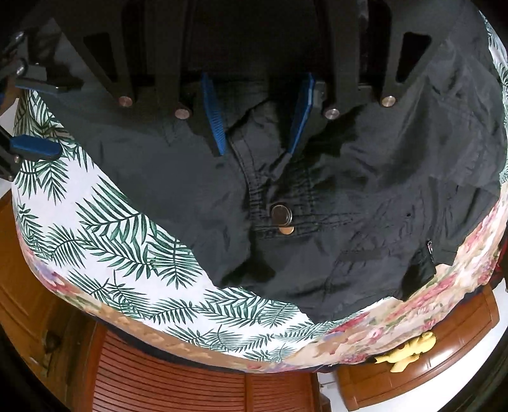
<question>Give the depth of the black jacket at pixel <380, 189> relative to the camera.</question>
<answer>Approx. 13.0 centimetres</answer>
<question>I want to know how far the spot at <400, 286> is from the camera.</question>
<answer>Approx. 27.1 centimetres</answer>
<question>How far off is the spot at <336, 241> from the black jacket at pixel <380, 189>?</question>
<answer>Approx. 5.9 centimetres</answer>
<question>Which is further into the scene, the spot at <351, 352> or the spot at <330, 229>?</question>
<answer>The spot at <351, 352></answer>
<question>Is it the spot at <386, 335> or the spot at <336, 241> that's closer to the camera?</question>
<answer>The spot at <336, 241></answer>
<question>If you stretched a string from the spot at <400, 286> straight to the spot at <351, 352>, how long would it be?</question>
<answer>Approx. 78.0 centimetres</answer>
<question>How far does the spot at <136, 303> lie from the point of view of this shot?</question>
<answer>Approx. 24.2 centimetres</answer>
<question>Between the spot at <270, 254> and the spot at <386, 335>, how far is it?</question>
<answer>Approx. 107.2 centimetres</answer>
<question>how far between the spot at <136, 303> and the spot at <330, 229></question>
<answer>Approx. 30.9 centimetres</answer>
